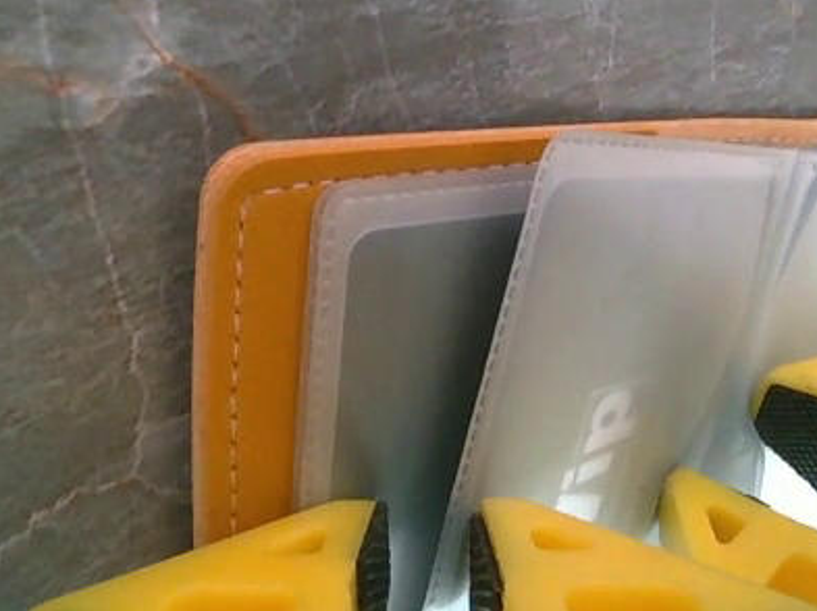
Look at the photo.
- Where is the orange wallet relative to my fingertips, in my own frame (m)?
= left 0.015 / up 0.043 / back 0.001
